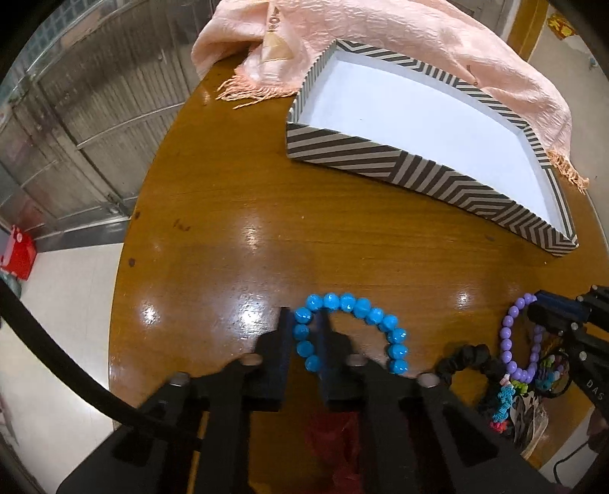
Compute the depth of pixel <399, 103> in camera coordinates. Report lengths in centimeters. 20.7 cm
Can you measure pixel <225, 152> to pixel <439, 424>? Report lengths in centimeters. 21.4 cm
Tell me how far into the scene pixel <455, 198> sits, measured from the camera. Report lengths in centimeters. 15.1 cm
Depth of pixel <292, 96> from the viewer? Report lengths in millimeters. 213 mm
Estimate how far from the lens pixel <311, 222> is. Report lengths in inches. 6.0 in
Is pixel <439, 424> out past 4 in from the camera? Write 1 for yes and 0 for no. 0
